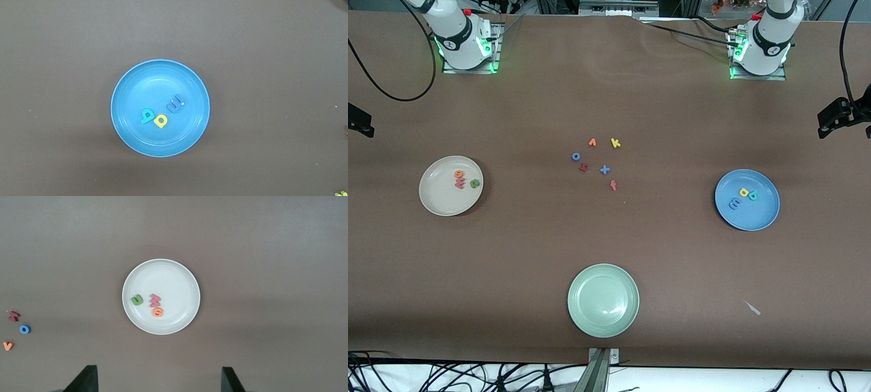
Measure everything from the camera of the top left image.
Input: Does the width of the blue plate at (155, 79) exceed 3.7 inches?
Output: yes
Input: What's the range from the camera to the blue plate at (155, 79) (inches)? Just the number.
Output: 22.5
